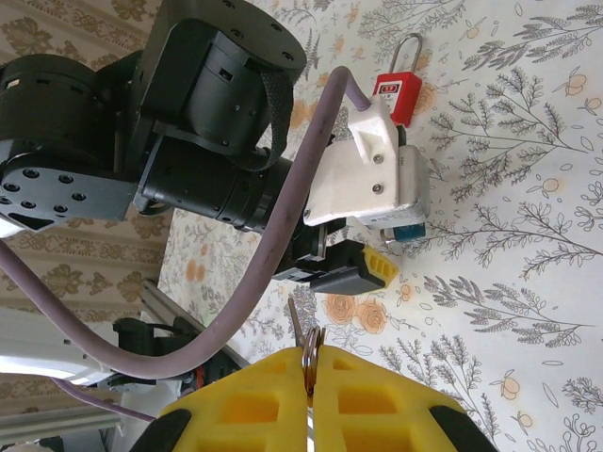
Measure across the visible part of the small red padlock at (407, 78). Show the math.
True size ≈ 3.2 cm
Opposite edges: (387, 73), (422, 83)
Size in pixels = sqrt((422 - 387)^2 + (83 - 73)^2) = 36 px
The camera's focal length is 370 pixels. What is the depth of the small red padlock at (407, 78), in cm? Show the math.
Distance = focal length * true size / size in pixels = 370 * 3.2 / 36 = 32.9 cm
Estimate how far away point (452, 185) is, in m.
0.292
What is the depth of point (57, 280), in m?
0.706
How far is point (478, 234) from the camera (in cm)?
26.9
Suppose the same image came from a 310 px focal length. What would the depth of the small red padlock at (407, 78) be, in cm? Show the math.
Distance = focal length * true size / size in pixels = 310 * 3.2 / 36 = 27.6 cm
